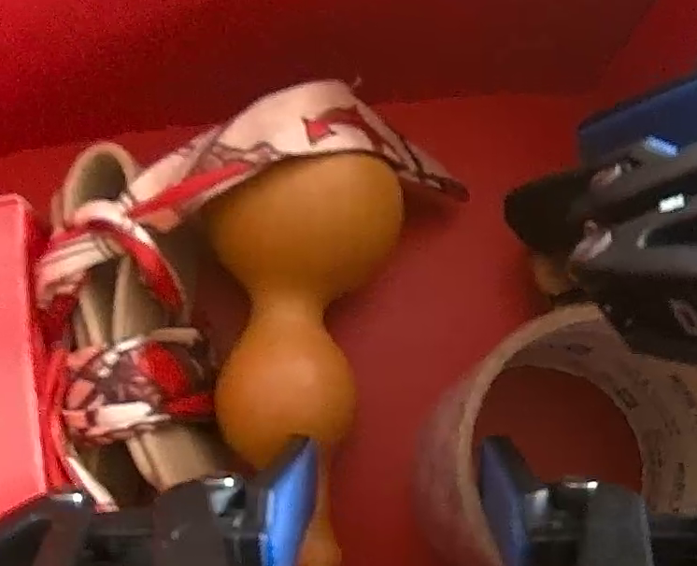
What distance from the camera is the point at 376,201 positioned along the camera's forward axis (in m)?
0.189

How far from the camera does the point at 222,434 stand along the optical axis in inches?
7.32

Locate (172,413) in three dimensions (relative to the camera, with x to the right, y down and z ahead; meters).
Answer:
(-0.045, 0.033, 0.171)

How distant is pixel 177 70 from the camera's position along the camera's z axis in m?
0.213

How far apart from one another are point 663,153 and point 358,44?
0.412 ft

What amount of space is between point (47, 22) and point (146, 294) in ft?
0.277

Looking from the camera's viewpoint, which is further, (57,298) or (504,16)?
(504,16)

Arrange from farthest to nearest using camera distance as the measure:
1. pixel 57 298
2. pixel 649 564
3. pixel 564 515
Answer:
pixel 57 298, pixel 564 515, pixel 649 564

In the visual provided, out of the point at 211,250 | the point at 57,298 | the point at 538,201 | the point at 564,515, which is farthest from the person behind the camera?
the point at 211,250

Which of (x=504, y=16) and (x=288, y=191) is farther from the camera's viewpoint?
(x=504, y=16)

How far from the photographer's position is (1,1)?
16.4 cm

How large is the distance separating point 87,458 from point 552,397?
0.483ft

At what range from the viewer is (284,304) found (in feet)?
0.625

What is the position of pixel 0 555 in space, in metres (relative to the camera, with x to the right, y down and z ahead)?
(-0.047, 0.036, 0.080)

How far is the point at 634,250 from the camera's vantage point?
3.51 inches

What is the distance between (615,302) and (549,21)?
0.154 metres

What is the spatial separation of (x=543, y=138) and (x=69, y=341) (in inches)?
7.21

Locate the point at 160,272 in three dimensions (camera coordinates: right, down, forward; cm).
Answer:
(-4.8, -0.3, 17.2)

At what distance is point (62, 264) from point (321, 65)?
0.109 metres

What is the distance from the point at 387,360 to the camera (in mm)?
225

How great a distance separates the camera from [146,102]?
0.741 feet

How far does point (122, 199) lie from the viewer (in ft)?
0.584

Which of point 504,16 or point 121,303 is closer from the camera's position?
point 121,303
